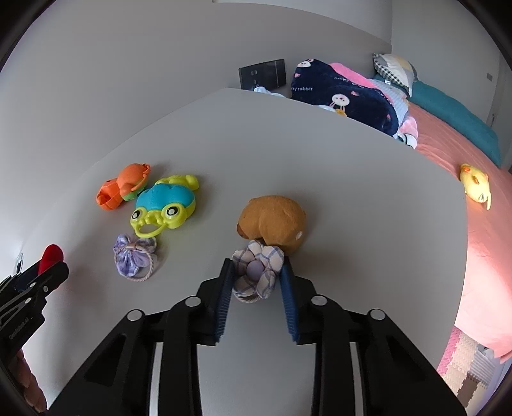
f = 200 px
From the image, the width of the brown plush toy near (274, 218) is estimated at 4.3 cm.
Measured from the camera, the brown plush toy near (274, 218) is 11.9 cm away.
